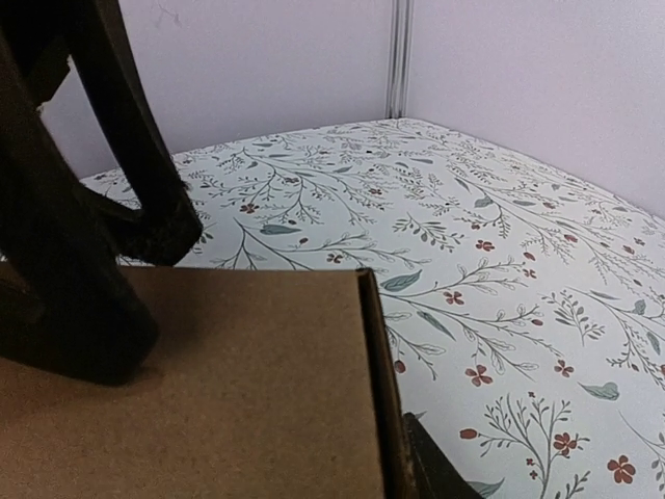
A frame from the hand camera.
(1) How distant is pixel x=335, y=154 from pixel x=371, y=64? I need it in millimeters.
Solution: About 322mm, straight-line.
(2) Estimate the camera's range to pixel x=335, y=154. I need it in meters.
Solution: It's 0.455m away.
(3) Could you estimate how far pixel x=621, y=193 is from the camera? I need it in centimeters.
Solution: Pixel x=621, y=193 sits about 40.0cm away.
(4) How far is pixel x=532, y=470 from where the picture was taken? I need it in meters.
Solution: Roughly 0.116m.
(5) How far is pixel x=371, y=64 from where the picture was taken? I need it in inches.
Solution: Roughly 25.5in from the viewpoint.
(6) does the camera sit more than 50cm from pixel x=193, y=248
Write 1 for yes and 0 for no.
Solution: 0
